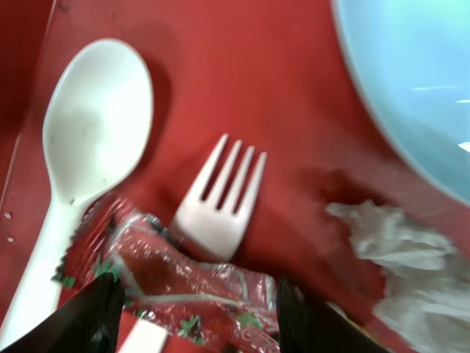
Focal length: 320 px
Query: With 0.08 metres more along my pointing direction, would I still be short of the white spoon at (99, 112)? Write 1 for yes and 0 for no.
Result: 0
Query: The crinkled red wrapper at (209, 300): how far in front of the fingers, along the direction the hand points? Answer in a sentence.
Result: Counting only the direction the gripper points, the crinkled red wrapper at (209, 300) is ahead of the jaw tips by 0.9 centimetres.
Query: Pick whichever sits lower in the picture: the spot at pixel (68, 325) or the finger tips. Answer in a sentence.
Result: In the picture, the spot at pixel (68, 325) appears lower than the finger tips.
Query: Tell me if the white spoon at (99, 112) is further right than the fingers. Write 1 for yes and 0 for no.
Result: 0
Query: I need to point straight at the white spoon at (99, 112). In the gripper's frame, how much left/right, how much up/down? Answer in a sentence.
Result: The in-plane displacement from the gripper axis to the white spoon at (99, 112) amounts to 3.2 centimetres to the left and 4.5 centimetres up.
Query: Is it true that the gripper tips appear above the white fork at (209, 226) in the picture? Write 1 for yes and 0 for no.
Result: 0.
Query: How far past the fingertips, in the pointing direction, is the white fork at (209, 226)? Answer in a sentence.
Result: Only counting the approach direction, the white fork at (209, 226) is forward of the fingertip plane by 2.5 centimetres.
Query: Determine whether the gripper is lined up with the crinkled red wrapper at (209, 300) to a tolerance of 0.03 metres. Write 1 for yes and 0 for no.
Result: 1
